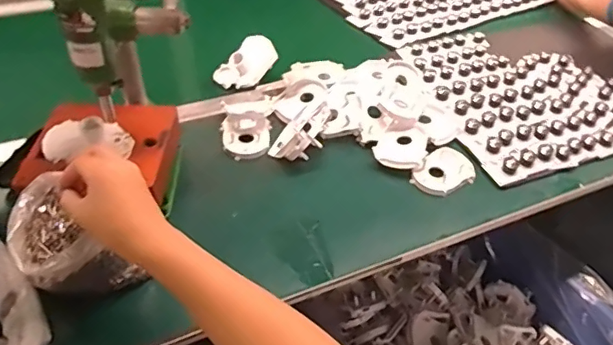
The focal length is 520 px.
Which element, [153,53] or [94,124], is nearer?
[94,124]

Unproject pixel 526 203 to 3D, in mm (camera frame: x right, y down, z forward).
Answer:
(295, 41, 680)

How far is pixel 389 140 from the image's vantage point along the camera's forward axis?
74.0cm

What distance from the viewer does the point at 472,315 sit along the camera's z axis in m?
0.802

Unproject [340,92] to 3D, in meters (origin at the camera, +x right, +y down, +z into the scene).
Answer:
(0.054, -0.121, 0.796)

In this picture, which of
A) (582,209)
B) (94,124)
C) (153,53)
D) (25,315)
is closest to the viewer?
(25,315)

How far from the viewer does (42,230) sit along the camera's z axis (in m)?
0.521

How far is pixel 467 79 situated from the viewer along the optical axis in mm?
866

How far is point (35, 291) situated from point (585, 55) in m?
0.994

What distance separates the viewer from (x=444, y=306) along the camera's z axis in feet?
2.652

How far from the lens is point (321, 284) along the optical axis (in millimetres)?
582

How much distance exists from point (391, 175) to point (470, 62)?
0.325 metres

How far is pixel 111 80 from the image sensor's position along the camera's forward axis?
0.582 meters

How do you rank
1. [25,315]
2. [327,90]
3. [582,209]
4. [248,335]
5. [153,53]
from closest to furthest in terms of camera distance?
[248,335] < [25,315] < [327,90] < [582,209] < [153,53]

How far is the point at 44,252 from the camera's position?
50.4 centimetres

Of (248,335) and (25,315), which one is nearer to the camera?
(248,335)

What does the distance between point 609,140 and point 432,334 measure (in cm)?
39.8

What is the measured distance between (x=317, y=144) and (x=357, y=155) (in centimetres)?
6.4

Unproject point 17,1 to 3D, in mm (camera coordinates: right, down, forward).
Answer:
(-555, -329, 1058)

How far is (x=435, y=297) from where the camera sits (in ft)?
2.691

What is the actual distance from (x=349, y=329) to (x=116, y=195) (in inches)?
18.25

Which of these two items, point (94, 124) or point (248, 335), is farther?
point (94, 124)

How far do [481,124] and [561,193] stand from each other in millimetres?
157
